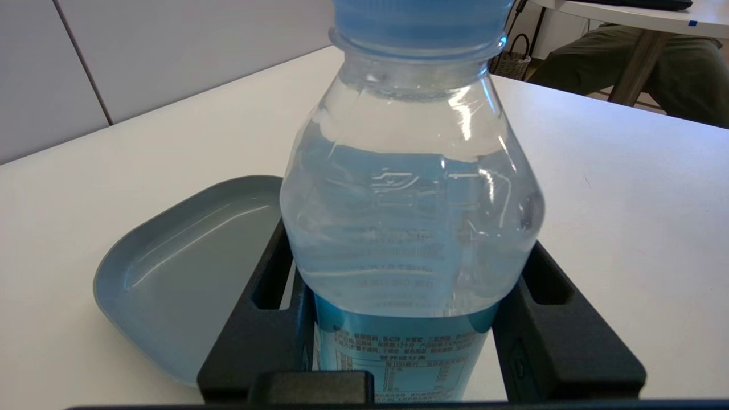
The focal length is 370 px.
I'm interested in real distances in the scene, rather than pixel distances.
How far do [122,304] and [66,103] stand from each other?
24.7 centimetres

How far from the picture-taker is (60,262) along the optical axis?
0.23 metres

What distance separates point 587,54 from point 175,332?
1.50 meters

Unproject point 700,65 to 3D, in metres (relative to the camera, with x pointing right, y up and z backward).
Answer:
(1.125, 0.492, -1.242)

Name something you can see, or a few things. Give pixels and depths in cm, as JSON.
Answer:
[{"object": "grey dish", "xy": [188, 268], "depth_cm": 22.3}]

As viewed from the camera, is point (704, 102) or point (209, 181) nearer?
point (209, 181)

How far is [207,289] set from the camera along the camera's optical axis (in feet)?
0.69

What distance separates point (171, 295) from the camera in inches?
8.17

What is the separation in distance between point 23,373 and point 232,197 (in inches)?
5.53

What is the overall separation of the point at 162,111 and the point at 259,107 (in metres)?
0.10

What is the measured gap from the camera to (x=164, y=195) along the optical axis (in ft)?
0.94

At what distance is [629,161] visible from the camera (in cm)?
34.6

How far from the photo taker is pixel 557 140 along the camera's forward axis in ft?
1.23

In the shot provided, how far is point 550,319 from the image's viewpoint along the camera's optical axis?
73 mm

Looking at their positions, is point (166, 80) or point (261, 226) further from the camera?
point (166, 80)

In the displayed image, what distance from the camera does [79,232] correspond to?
0.25m

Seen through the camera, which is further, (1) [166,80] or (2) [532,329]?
(1) [166,80]

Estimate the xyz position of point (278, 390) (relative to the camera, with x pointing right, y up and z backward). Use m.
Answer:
(-0.015, -0.029, -0.058)
